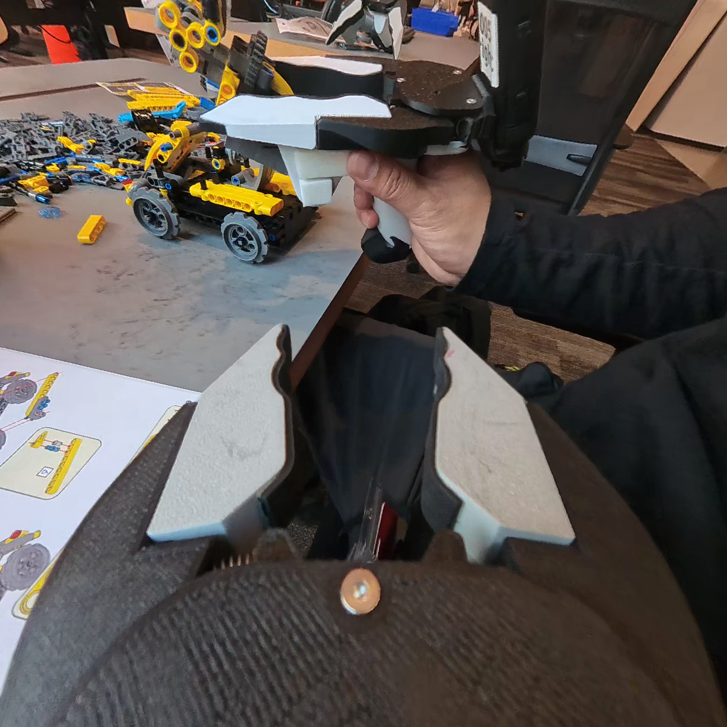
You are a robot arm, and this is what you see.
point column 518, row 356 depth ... 125.3 cm.
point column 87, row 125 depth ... 41.9 cm.
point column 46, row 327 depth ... 20.2 cm.
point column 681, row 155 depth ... 398.7 cm.
